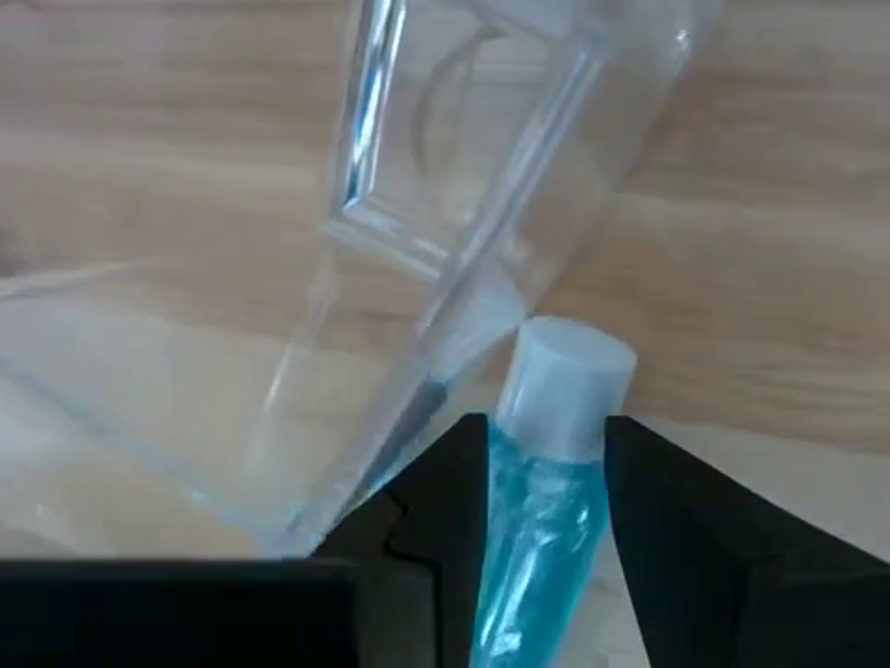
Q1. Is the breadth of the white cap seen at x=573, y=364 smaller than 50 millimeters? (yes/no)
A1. yes

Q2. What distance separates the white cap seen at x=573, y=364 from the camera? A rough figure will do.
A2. 120 millimeters

